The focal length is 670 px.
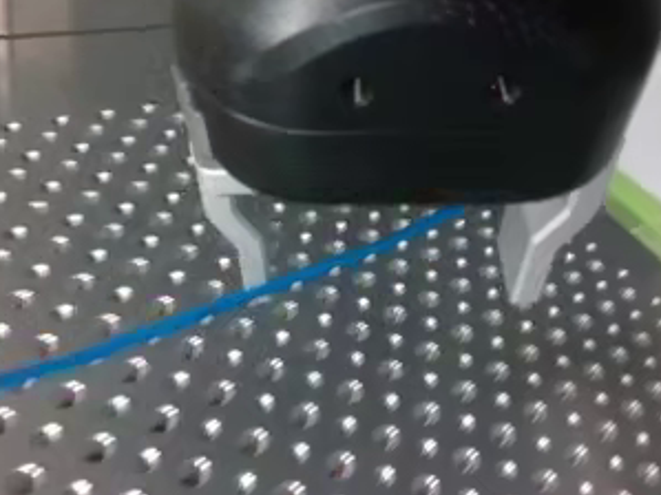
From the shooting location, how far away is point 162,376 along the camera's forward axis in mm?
215

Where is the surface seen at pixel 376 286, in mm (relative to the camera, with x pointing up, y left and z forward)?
(-16, -19, 273)

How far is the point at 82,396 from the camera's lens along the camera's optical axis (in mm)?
202

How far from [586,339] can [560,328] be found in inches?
0.49

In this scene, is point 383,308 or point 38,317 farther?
point 383,308

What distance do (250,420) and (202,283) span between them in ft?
0.19

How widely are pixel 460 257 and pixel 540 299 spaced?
1.55 inches

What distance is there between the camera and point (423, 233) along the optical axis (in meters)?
0.31

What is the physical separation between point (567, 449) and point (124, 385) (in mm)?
155

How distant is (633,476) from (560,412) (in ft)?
0.11

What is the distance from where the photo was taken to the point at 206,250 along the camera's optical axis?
10.25 inches

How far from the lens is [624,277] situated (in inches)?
12.92

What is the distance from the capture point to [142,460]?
19.2cm

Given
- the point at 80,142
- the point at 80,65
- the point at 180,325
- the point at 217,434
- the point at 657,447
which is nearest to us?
the point at 217,434

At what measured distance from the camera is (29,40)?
330mm

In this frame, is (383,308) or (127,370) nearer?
(127,370)

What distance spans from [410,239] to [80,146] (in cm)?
14.7

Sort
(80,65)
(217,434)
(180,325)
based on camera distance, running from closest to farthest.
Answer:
(217,434)
(180,325)
(80,65)

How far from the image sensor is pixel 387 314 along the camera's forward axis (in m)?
0.26

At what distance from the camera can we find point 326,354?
0.788 feet

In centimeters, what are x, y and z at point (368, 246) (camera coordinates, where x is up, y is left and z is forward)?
(0.0, -1.6, 28.5)

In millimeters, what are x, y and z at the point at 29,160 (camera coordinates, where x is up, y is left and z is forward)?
(35, 120, 271)

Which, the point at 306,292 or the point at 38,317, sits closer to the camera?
the point at 38,317
